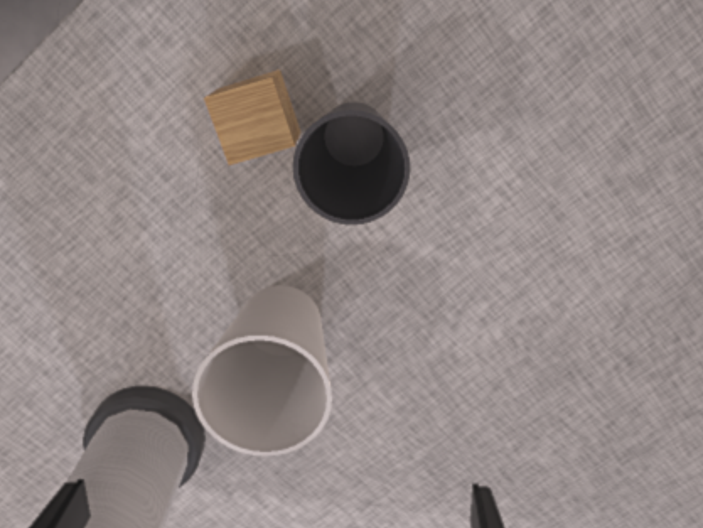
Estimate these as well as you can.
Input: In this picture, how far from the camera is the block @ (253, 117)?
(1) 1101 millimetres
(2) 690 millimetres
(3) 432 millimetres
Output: 3
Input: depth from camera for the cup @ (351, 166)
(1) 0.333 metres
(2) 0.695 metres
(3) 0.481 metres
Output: 3
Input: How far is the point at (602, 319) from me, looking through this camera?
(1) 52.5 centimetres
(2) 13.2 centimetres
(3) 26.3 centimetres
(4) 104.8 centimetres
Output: 1
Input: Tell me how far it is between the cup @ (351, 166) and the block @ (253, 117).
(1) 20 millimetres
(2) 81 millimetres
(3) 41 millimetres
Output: 2
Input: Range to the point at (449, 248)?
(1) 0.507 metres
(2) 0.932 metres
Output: 1
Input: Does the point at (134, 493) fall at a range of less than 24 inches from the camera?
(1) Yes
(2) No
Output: 1
